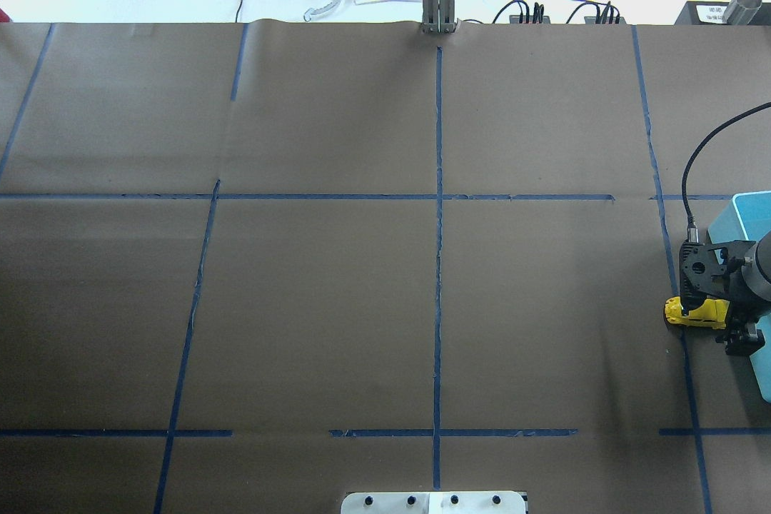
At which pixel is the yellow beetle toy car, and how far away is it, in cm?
(711, 314), 78.7 cm
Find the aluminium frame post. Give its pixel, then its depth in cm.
(437, 16), 99.0 cm
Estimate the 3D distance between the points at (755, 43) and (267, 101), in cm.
99.3
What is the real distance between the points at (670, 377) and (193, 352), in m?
0.759
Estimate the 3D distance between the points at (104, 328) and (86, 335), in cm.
2.7
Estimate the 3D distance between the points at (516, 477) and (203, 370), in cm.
51.2
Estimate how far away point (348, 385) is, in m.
0.782
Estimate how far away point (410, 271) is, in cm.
84.8
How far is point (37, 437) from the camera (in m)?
0.746
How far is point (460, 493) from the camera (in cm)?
71.4
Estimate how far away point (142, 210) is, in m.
0.888
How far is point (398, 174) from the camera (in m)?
0.914
